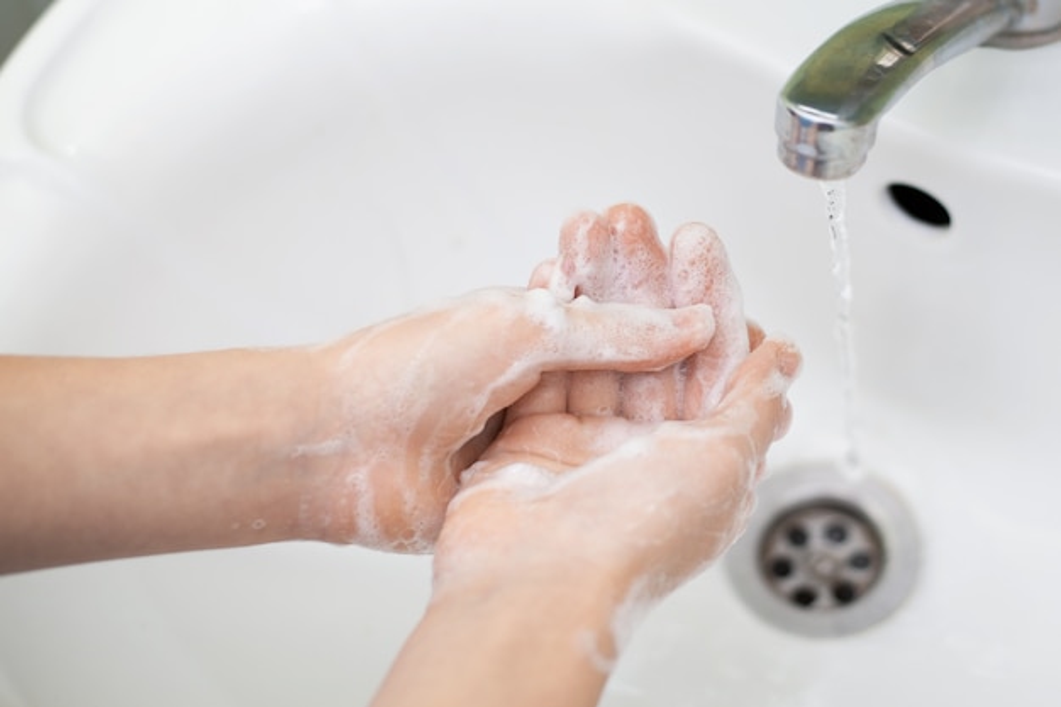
the metal drain cover located at (x=826, y=551) width across	6.5 cm
depth to the metal drain cover located at (x=826, y=551)	62.9 cm
